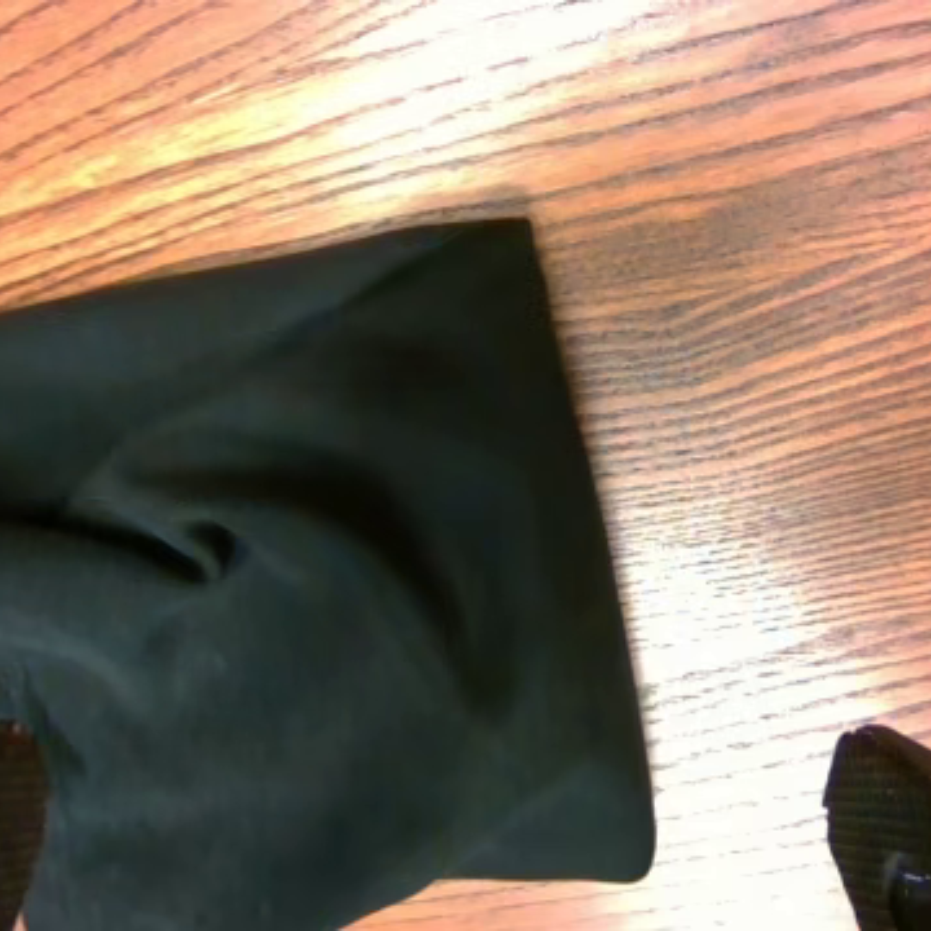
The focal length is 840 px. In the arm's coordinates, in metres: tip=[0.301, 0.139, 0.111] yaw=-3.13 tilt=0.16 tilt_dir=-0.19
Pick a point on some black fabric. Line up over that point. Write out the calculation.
Black fabric: at (169, 518)
Where the gripper would land: (514, 428)
Offset right in the picture ~ -0.083 m
Offset up in the picture ~ -0.024 m
Picture right, in the arm's axes = (cos(yaw), sin(yaw)) = (cos(-3.13), sin(-3.13)) = (-1.000, -0.012)
Picture up, in the arm's axes = (-sin(yaw), cos(yaw)) = (0.012, -1.000)
Move = offset right * picture right + offset up * picture up = -0.083 * (-1.000, -0.012) + (-0.024) * (0.012, -1.000) = (0.083, 0.025) m
Target = tip + move = (0.301, 0.139) + (0.083, 0.025) = (0.384, 0.164) m
Length of the move = sqrt(0.083**2 + 0.025**2) = 0.087 m
Lined up before the move (within 0.02 m)? 0.087 >= 0.02, so no
